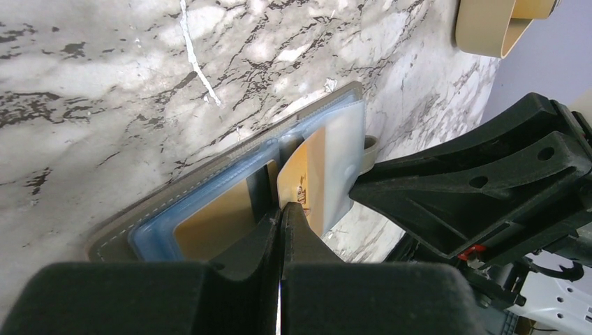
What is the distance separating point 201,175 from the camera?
0.120 metres

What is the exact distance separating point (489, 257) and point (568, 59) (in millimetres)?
500

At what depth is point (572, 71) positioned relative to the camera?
0.495m

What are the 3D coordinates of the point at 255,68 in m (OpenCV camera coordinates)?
(-0.017, -0.041, 0.121)

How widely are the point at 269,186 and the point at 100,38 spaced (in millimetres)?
94

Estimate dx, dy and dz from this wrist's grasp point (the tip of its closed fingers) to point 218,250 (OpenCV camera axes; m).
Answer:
(-0.031, 0.019, -0.006)

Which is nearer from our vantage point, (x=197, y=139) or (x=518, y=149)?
(x=197, y=139)

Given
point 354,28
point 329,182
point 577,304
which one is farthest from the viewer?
point 577,304

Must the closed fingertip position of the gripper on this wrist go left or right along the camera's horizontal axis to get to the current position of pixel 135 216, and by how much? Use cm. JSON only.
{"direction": "left", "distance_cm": 5.0}

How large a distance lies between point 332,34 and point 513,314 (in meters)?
0.433

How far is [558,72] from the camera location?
0.508 meters

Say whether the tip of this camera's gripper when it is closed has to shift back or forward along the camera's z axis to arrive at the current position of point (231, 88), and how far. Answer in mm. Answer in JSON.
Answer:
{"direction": "back", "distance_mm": 33}

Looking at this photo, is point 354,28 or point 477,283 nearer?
point 354,28

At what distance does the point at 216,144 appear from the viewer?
0.395 feet

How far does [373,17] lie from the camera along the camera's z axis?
17.1cm

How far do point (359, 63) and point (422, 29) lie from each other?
0.087m

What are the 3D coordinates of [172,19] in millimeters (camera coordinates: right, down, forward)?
(-38, -46, 90)

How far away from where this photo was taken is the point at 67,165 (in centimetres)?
8.4

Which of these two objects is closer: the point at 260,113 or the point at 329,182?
the point at 260,113

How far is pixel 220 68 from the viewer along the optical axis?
0.359ft

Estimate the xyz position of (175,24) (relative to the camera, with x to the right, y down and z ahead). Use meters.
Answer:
(-0.038, -0.045, 0.092)

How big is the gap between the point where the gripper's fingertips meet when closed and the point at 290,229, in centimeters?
4.5

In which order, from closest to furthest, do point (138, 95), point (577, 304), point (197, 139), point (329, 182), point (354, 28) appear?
point (138, 95), point (197, 139), point (354, 28), point (329, 182), point (577, 304)

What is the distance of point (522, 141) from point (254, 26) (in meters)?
0.164

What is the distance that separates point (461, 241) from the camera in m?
0.195

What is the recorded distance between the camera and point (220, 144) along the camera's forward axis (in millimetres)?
122

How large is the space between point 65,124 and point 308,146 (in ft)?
0.333
